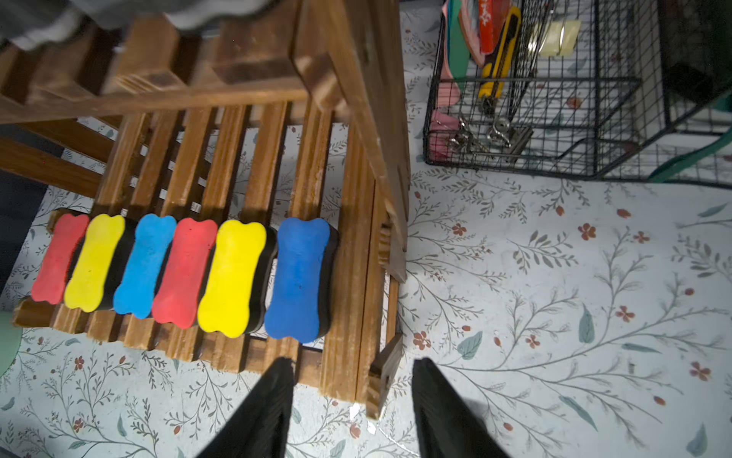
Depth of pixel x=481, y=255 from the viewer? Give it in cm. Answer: 29.9 cm
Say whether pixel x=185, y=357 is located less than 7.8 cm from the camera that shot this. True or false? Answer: false
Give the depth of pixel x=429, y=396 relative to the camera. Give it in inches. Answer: 3.0 in
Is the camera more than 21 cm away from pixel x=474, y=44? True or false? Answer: true
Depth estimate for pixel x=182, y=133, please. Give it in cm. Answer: 26.1 cm
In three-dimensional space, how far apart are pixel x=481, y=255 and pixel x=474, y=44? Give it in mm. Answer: 244 mm
